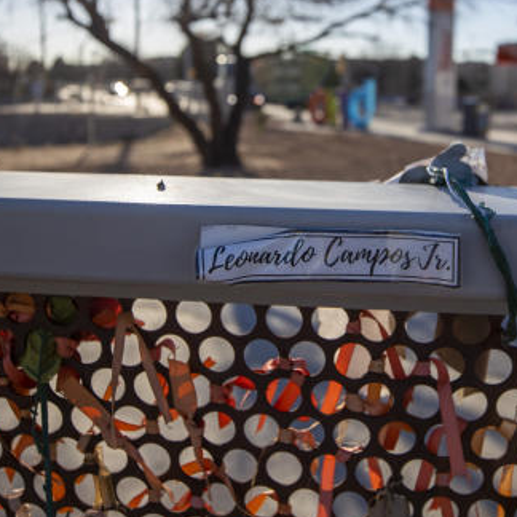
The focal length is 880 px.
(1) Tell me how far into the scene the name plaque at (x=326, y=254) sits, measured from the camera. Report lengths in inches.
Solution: 18.7 inches.
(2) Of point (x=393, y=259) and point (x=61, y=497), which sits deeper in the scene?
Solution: Point (x=61, y=497).
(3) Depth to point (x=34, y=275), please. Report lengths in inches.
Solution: 19.8 inches.
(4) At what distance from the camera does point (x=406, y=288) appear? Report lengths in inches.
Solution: 18.5 inches.
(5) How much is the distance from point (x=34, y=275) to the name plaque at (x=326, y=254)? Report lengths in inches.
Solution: 6.7 inches.
